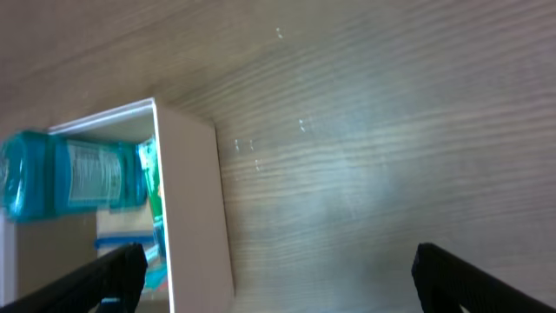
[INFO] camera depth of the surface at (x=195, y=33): 34.8 cm
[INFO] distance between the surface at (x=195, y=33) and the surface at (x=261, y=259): 27.8 cm
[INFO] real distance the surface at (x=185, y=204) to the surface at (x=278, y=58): 18.3 cm
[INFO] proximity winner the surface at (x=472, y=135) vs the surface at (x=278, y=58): the surface at (x=472, y=135)
